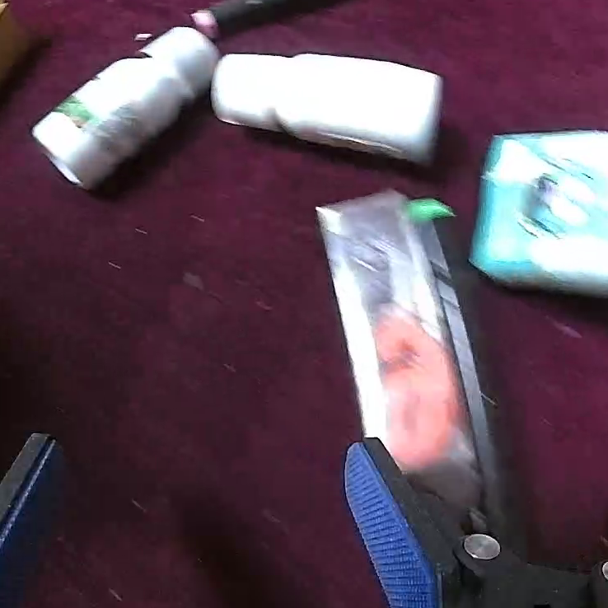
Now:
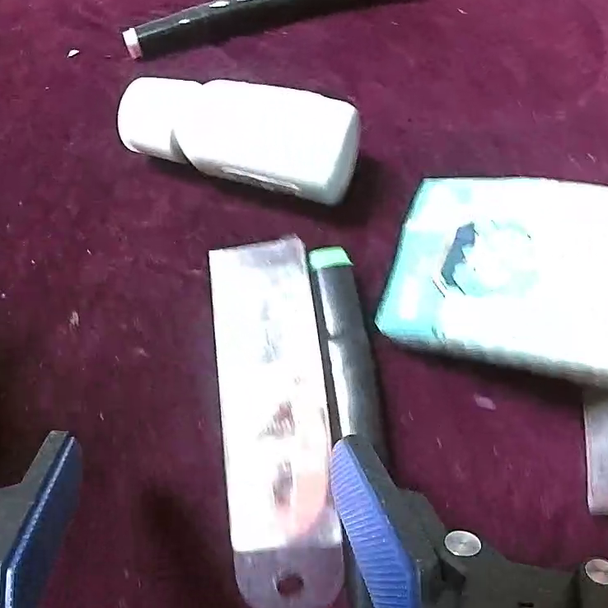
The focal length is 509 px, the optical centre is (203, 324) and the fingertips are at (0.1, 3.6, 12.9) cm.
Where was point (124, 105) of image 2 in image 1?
[218, 80]
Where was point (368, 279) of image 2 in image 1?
[460, 227]
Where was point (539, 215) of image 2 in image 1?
[602, 163]
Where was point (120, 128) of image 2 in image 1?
[215, 103]
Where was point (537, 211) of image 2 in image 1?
[600, 160]
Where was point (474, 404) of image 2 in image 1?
[561, 332]
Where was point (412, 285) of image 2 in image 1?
[505, 229]
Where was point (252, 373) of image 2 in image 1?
[372, 314]
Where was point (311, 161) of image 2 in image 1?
[401, 123]
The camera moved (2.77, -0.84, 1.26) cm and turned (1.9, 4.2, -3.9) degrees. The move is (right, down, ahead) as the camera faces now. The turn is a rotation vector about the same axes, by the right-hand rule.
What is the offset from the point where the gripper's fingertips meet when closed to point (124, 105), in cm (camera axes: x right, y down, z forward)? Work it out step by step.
Match in image 1: (218, 80)
Lens distortion: too large to triangulate
Estimated depth ≈ 16.7 cm
Right of the camera ≈ -2.8 cm
Down from the camera ≈ -7.7 cm
Offset = (right, down, depth) − fingertips = (-2.8, -7.7, 16.7) − (0.1, 3.6, 12.9) = (-2.9, -11.3, 3.8) cm
Between the fingers? no
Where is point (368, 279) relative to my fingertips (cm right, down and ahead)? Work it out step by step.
Match in image 1: (460, 227)
Lens distortion: too large to triangulate
Estimated depth ≈ 15.7 cm
Right of the camera ≈ 5.3 cm
Down from the camera ≈ -1.4 cm
Offset = (right, down, depth) − fingertips = (5.3, -1.4, 15.7) − (0.1, 3.6, 12.9) = (5.2, -5.0, 2.8) cm
Between the fingers? no
